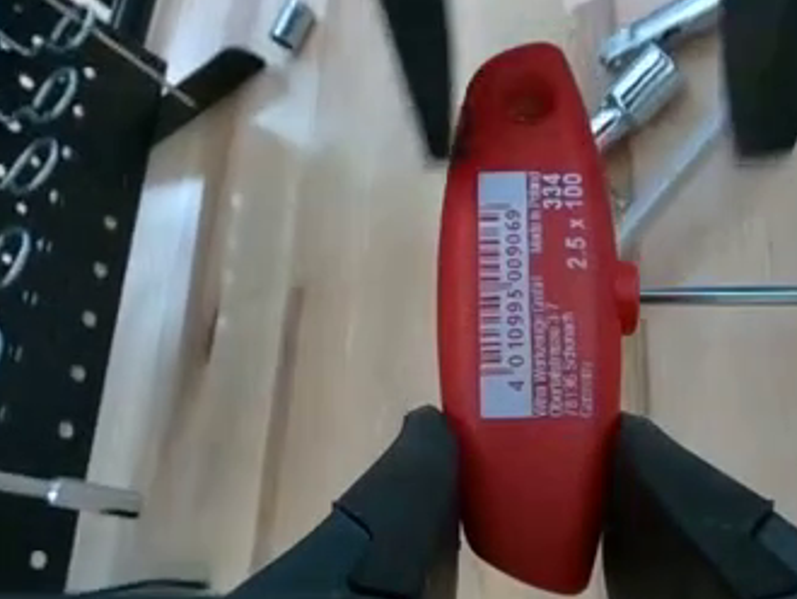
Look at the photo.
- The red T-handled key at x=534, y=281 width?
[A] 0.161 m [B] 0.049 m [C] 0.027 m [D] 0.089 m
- C
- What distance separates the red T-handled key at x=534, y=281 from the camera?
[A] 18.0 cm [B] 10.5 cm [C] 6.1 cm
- B
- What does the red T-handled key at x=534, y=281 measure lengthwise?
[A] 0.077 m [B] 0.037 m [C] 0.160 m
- A
